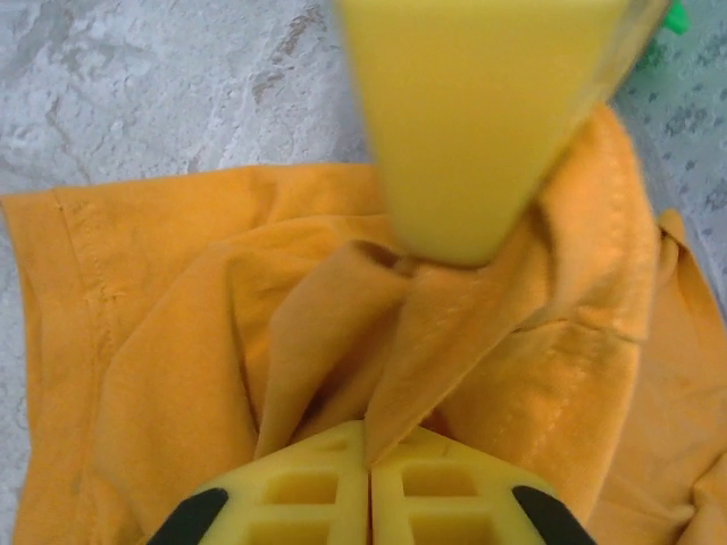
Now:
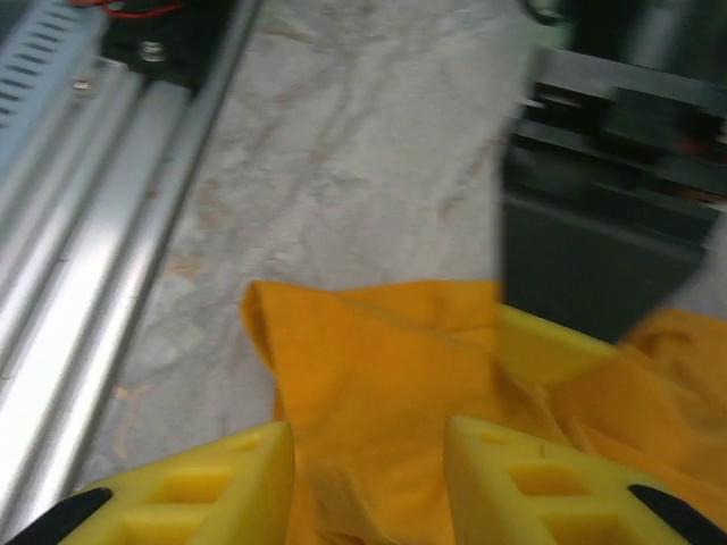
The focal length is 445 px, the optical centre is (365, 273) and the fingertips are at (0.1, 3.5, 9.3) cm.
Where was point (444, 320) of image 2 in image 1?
[276, 209]
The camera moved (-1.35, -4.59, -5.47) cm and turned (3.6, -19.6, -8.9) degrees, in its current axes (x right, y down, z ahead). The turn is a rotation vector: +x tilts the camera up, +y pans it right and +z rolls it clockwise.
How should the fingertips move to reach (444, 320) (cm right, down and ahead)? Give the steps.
Match in image 1: (276, 209)
Lens distortion: small
Corrected for the turn = (276, 209) rotated by (-3.6, 19.6, 8.9) degrees = (438, 237)
Parallax in y = 237 - 320 = -83 px
Pixels from centre = 237 - 273 = -36 px
Depth = (focal length × move down - pixels from centre × move ahead) / parallax = (445 × (-4.59) - (-36) × (-5.47)) / (-83) = (-2042.55 - 196.92) / (-83) = -2239.47 / (-83) = 27.0 cm
Right of the camera = (x - centre x) × depth / focal length = (444 - 365) × 27.0 / 445 = 4.8 cm
Down from the camera = (y - centre y) × depth / focal length = (320 - 273) × 27.0 / 445 = 2.9 cm
Offset = (right, down, depth) - fingertips = (4.8, 2.9, 27.0) - (0.1, 3.5, 9.3) = (4.7, -0.6, 17.7) cm
Between the fingers? no
